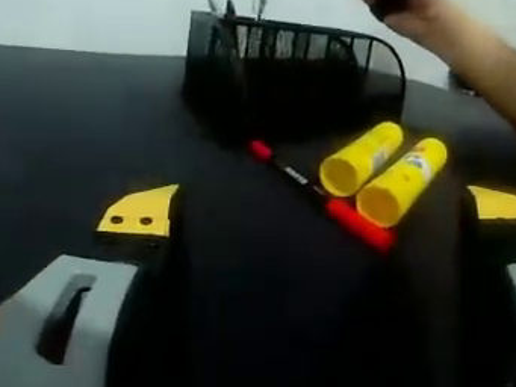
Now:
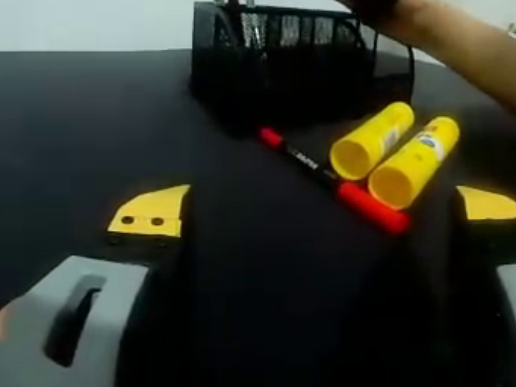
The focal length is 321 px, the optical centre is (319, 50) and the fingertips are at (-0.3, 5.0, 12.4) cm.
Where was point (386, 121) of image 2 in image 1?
[375, 140]
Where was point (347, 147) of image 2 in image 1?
[336, 164]
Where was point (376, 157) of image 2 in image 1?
[364, 176]
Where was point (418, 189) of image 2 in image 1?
[405, 208]
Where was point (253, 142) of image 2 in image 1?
[243, 154]
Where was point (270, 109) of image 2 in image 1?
[260, 122]
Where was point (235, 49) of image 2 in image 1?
[229, 58]
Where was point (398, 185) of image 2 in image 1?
[385, 203]
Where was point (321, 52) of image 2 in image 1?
[313, 66]
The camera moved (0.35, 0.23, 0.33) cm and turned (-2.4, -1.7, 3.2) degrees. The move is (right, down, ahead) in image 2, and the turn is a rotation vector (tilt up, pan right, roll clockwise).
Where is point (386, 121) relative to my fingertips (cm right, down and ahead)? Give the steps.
In image 1: (375, 140)
Lens distortion: small
With the camera's turn undone = (375, 140) rotated by (2.4, 1.7, -3.2) degrees = (389, 123)
Shift in x = 389 - 386 = 3 px, too small to triangulate
Depth: about 23.7 cm
Right of the camera: about 5.1 cm
Down from the camera: about 5.5 cm
Offset = (right, down, depth) - fingertips = (5.1, 5.5, 23.7) - (-0.3, 5.0, 12.4) = (5.4, 0.5, 11.3) cm
Would the fingertips close on that exact spot? no
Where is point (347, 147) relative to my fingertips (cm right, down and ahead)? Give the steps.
In image 1: (336, 164)
Lens distortion: small
With the camera's turn undone = (336, 164) rotated by (2.4, 1.7, -3.2) degrees = (351, 148)
Shift in x = 351 - 347 = 4 px, too small to triangulate
Depth: about 19.9 cm
Right of the camera: about 1.8 cm
Down from the camera: about 6.2 cm
Offset = (right, down, depth) - fingertips = (1.8, 6.2, 19.9) - (-0.3, 5.0, 12.4) = (2.1, 1.2, 7.5) cm
Would the fingertips close on that exact spot? no
